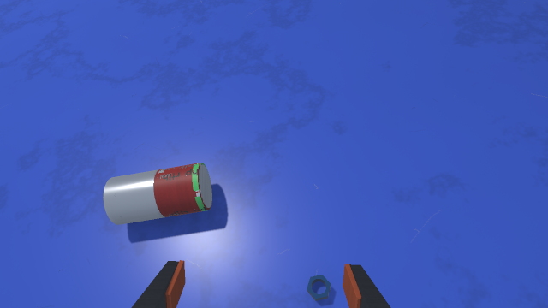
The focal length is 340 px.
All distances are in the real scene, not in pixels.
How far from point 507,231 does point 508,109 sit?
79mm

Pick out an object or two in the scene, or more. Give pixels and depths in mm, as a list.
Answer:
- nut (315, 280): 157 mm
- battery (157, 193): 172 mm

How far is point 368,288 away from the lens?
120 millimetres

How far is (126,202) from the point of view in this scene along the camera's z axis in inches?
6.79

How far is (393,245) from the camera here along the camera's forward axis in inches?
6.51

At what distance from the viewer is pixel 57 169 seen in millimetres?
222

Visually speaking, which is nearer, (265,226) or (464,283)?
(464,283)

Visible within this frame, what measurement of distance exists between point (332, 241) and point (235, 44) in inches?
6.87

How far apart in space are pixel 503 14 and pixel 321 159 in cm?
18.0

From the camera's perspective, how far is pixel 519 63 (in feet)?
0.721

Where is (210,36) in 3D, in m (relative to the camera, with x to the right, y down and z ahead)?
(-0.052, -0.097, 0.281)

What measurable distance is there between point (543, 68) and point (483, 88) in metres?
0.041

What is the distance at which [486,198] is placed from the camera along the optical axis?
0.172m

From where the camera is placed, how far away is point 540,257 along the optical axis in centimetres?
15.3

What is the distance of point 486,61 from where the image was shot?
0.737ft

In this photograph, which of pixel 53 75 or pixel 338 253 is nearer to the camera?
pixel 338 253

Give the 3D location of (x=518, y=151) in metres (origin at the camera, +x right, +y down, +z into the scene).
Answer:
(0.132, -0.001, 0.185)

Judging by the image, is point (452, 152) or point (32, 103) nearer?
point (452, 152)
